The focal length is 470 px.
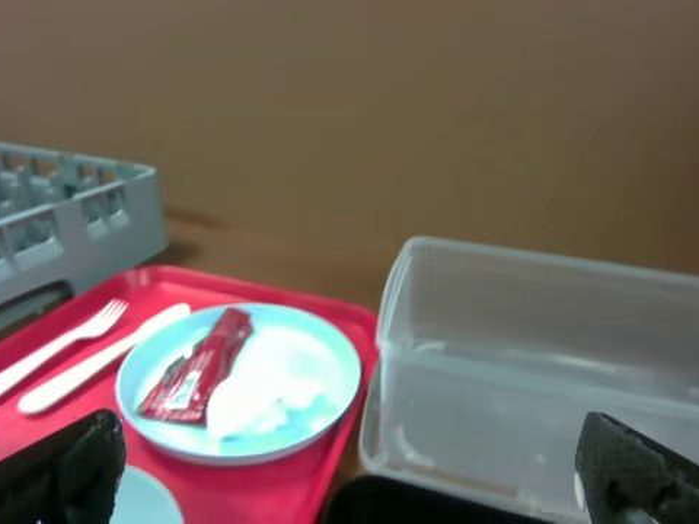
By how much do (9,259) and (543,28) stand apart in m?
0.56

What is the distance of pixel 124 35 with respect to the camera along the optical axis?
24.28 inches

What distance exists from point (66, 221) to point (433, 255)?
356 mm

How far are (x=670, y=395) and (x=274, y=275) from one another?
410 millimetres

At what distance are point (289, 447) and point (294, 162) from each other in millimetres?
412

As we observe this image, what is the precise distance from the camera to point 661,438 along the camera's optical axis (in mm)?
254

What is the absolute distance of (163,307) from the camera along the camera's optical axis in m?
0.47

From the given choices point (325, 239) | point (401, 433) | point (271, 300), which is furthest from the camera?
point (325, 239)

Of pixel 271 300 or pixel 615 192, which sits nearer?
pixel 271 300

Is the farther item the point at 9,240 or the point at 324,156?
the point at 324,156

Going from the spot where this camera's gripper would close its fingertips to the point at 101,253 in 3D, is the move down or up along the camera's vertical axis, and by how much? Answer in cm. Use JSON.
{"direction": "up", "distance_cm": 4.3}

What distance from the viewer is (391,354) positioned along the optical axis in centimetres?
26.7

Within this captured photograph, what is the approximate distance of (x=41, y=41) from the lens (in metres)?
0.65

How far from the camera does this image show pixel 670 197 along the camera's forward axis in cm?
52.4

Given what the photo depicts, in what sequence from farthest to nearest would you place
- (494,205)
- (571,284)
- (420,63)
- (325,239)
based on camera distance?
(325,239), (494,205), (420,63), (571,284)

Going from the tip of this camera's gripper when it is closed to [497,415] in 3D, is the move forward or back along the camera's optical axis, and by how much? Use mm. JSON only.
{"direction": "forward", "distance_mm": 177}

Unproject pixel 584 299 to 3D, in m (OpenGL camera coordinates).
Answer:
(0.202, -0.032, -0.403)

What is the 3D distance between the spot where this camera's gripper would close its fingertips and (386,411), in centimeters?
21.5

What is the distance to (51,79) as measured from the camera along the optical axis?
672mm

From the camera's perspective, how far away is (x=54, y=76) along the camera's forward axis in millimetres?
669

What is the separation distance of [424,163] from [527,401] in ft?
1.24

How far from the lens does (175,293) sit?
50.2 cm

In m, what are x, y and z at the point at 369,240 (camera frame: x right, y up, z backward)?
(0.027, 0.029, -0.643)

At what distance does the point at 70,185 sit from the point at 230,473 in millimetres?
496

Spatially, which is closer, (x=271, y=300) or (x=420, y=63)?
(x=271, y=300)

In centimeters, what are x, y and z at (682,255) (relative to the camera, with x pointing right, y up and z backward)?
(38.8, 0.8, -54.5)

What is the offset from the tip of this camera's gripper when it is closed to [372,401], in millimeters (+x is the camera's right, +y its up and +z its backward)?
(17, -71, -263)
